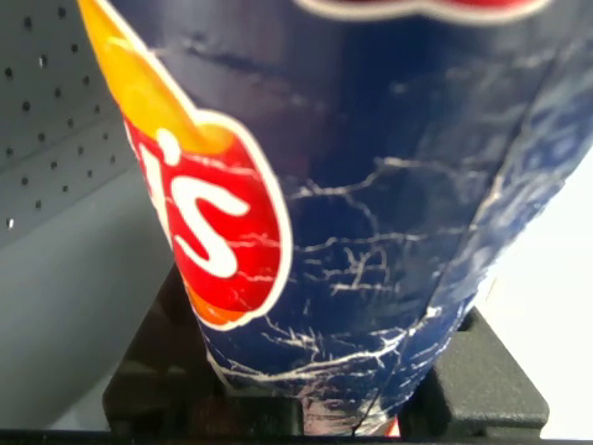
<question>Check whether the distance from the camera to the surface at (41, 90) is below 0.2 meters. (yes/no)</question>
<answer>no</answer>
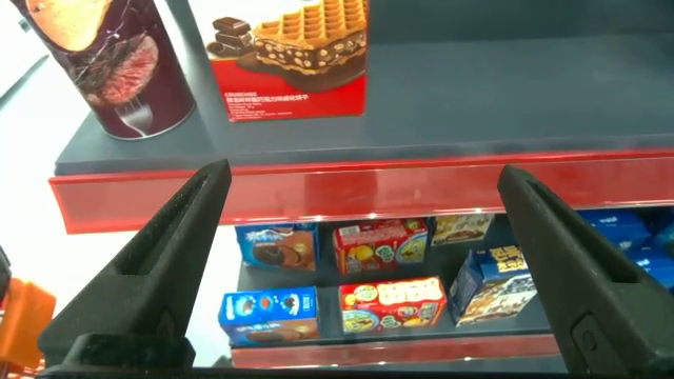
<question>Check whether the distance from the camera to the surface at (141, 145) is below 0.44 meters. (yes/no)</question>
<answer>yes</answer>
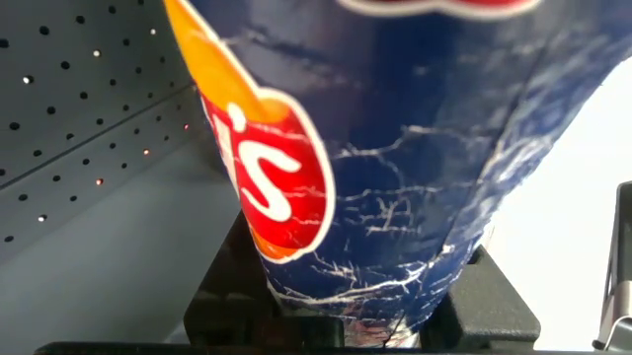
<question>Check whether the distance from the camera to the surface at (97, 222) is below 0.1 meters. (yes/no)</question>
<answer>no</answer>
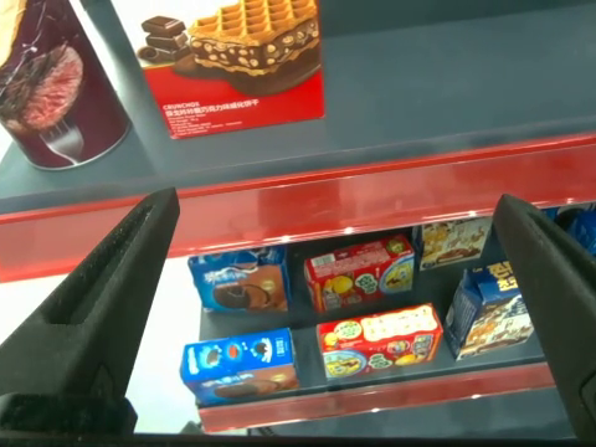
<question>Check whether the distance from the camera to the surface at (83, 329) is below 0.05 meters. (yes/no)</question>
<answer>no</answer>
